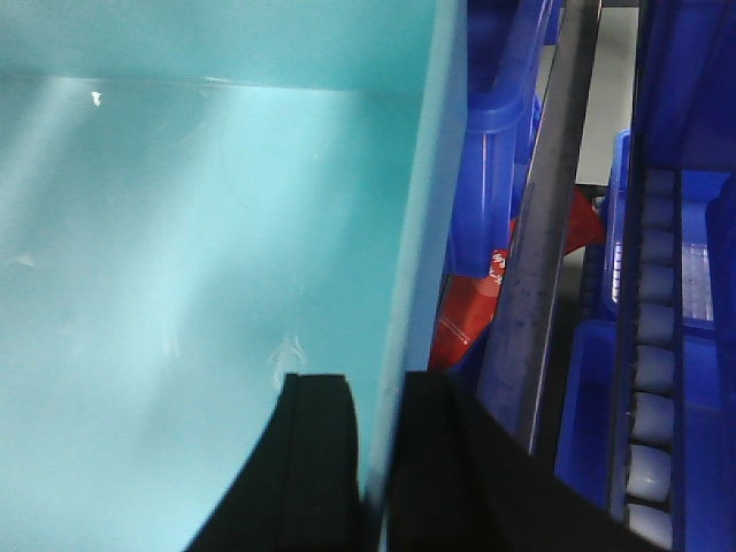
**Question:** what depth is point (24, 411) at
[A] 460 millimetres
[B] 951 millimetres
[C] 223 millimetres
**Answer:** C

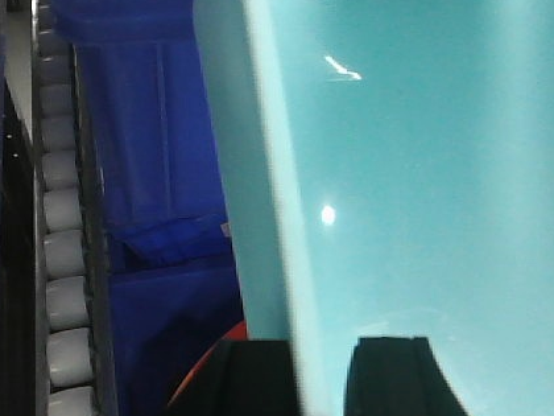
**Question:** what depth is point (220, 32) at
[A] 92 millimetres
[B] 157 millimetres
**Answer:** B

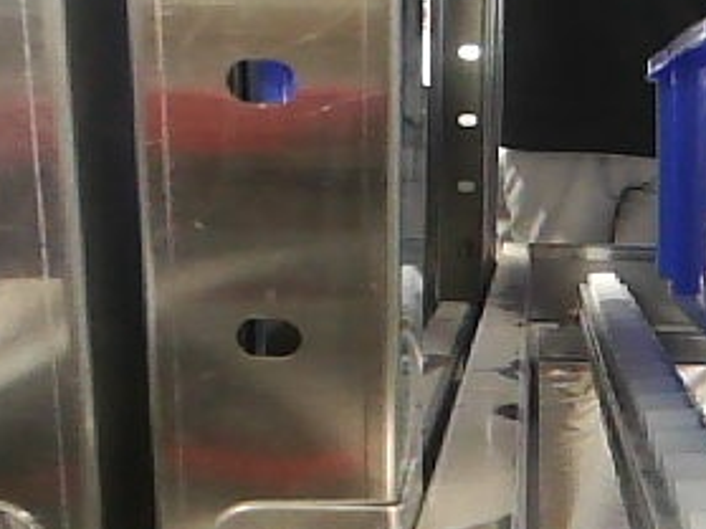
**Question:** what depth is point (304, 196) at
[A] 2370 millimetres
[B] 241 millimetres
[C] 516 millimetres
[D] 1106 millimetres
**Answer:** B

